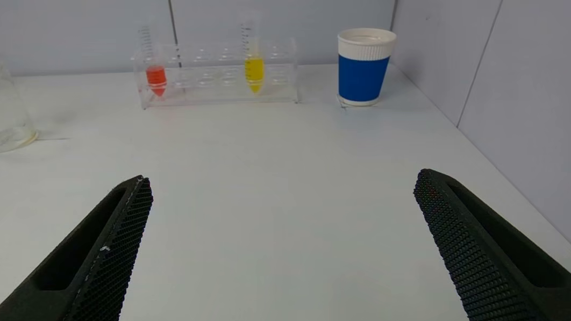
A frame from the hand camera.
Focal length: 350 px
The breadth of the blue-and-white paper cup is about 63 mm.
Judging from the image, the blue-and-white paper cup is about 109 mm long.
The distance from the camera to the blue-and-white paper cup is 444 mm.
